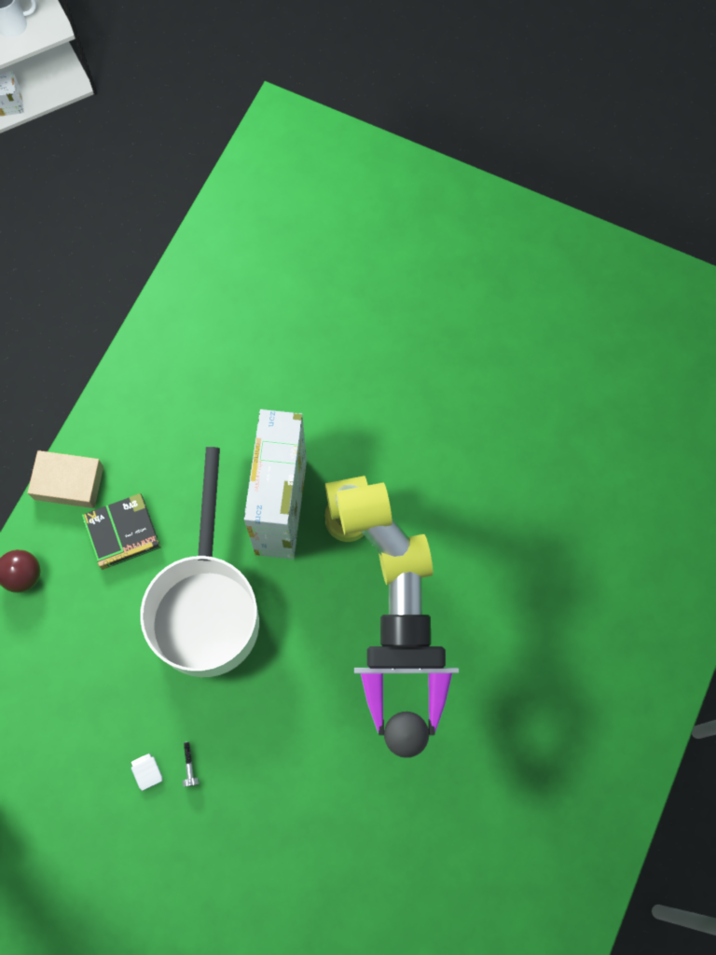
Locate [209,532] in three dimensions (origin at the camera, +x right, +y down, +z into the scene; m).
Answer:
(-0.223, 0.082, 1.671)

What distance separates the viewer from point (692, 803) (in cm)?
236.3

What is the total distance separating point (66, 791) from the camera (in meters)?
1.652

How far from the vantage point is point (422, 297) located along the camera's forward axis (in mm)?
1903

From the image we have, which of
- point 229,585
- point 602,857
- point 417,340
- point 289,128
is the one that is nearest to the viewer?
point 602,857

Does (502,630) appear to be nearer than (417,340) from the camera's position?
Yes

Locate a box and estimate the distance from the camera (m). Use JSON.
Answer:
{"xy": [65, 479], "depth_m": 1.756}

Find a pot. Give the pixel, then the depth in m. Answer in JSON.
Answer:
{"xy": [201, 602], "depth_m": 1.736}

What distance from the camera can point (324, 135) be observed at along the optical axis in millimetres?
1997

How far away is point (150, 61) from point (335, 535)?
1.719 metres

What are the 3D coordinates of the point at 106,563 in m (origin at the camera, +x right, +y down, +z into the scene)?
(-0.390, 0.134, 1.731)

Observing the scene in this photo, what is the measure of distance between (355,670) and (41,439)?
56.50 inches

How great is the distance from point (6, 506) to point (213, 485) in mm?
1037

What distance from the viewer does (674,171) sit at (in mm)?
2827

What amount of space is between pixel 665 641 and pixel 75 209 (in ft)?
5.971

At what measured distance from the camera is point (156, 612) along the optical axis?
5.675 feet

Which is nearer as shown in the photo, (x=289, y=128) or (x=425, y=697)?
(x=425, y=697)

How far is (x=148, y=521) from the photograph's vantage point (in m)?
1.751

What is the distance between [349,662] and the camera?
5.627 ft
